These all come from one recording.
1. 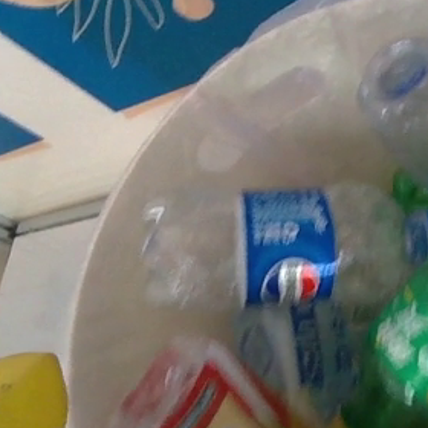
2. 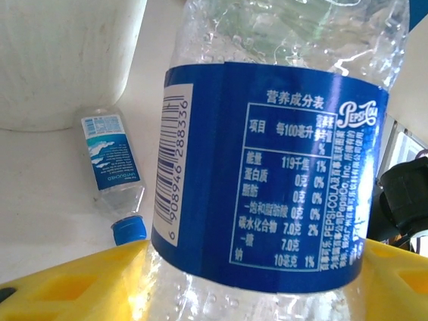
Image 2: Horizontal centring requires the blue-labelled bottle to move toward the left.
